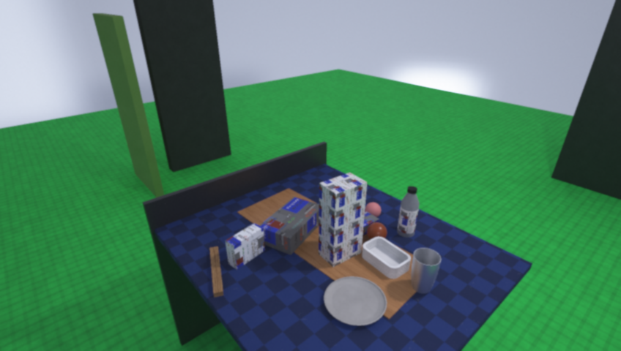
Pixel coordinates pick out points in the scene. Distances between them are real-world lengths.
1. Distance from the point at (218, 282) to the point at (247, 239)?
14.2 cm.
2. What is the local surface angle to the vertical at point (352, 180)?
90 deg.
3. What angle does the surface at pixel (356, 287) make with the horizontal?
1 deg.
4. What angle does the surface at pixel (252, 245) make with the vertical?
0 deg.
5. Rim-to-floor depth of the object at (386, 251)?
3.2 cm.
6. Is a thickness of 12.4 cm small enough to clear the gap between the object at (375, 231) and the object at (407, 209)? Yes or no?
No.
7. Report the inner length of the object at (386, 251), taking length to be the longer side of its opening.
12.0 cm.
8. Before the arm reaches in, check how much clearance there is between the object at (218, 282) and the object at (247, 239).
2.5 cm.
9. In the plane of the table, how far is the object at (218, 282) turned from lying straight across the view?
73 deg.
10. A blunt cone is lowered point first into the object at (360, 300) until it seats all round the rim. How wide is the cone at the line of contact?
15.6 cm.
